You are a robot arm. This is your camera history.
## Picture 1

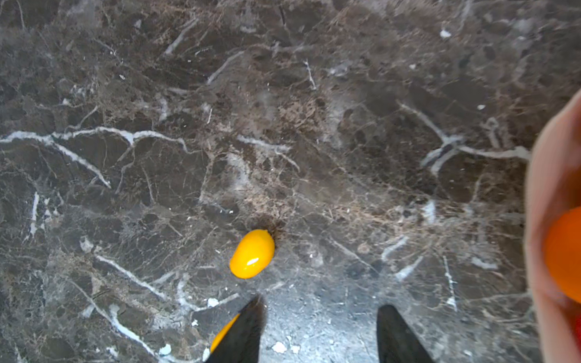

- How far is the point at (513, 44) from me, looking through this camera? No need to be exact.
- 0.16 m
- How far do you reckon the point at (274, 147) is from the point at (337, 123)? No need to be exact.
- 0.05 m
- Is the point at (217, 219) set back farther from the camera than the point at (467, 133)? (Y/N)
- Y
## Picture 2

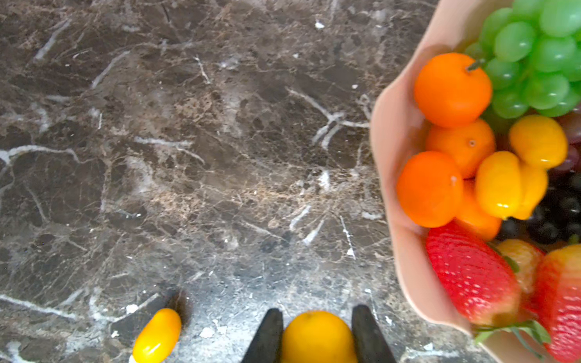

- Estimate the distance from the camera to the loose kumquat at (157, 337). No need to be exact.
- 0.21 m
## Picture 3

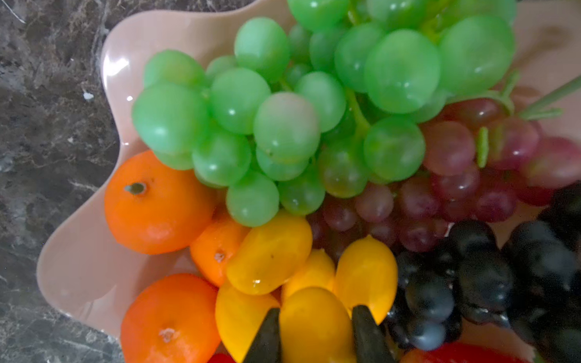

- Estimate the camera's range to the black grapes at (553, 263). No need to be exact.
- 0.07 m
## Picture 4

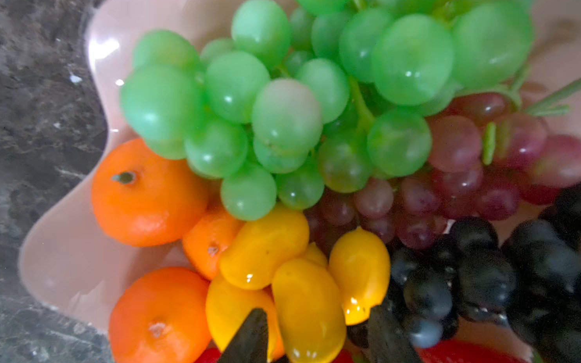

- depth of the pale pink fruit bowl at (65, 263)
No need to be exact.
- 0.12 m
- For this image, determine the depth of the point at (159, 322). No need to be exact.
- 0.12 m
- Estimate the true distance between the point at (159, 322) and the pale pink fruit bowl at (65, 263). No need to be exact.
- 0.05 m
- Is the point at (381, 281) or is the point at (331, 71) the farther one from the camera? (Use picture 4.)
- the point at (381, 281)
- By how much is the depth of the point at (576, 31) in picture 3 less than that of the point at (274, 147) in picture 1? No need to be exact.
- 0.14 m
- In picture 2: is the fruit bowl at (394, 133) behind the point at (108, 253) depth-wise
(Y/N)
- N
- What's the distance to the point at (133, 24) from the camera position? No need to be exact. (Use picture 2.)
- 0.23 m
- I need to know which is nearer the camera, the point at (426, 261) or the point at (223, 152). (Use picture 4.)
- the point at (223, 152)
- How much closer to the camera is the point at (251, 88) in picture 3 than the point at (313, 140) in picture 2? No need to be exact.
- 0.14 m
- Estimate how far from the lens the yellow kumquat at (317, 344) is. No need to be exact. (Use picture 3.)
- 0.08 m
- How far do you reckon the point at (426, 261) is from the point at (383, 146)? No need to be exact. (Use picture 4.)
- 0.07 m
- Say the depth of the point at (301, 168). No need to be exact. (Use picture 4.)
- 0.09 m
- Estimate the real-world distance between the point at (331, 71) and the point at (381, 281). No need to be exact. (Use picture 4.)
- 0.08 m
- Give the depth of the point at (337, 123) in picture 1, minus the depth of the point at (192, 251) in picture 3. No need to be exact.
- 0.06 m
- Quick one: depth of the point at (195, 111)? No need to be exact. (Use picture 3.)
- 0.07 m
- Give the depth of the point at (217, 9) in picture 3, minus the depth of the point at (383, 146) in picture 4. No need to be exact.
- 0.10 m
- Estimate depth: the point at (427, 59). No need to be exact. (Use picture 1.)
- 0.18 m
